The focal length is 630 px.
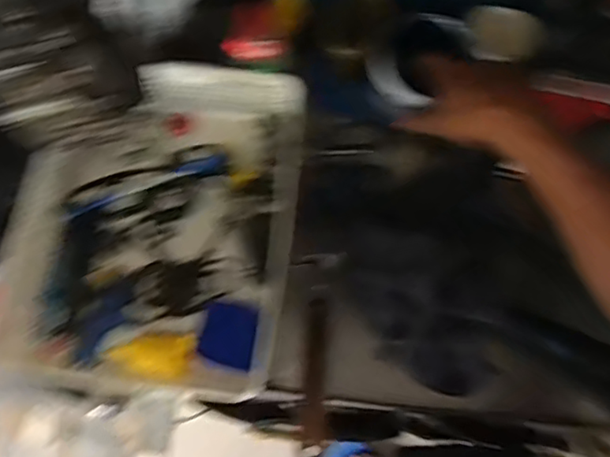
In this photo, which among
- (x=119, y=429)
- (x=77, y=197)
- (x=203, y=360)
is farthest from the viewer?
(x=119, y=429)

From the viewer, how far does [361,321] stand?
645 mm

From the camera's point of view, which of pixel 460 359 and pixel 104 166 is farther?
pixel 104 166

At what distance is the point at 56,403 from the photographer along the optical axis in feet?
4.598

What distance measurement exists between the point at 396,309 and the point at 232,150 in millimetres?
266

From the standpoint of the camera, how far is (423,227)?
62.6 cm

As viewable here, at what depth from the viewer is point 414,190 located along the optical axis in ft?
2.178

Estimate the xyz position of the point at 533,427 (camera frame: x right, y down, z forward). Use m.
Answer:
(0.228, 0.199, 0.641)

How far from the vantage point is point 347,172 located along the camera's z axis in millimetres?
682

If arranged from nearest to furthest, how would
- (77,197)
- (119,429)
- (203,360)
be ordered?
(203,360)
(77,197)
(119,429)

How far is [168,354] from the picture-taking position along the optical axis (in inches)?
23.55

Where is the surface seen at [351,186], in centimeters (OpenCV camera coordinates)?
(4.9, -4.5, 66.4)

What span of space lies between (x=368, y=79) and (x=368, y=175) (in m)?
0.103

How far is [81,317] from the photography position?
0.624 meters

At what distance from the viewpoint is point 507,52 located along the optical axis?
652 mm

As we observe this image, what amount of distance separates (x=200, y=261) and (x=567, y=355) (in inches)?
14.44

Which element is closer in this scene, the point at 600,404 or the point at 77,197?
the point at 600,404

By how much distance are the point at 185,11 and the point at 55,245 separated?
276 mm

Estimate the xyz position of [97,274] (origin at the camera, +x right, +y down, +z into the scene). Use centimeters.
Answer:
(-20.9, 4.6, 63.9)

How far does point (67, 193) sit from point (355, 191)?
0.310 meters

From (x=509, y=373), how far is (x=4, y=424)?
46.34 inches

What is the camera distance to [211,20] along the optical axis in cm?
67.1

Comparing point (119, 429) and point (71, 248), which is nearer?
point (71, 248)
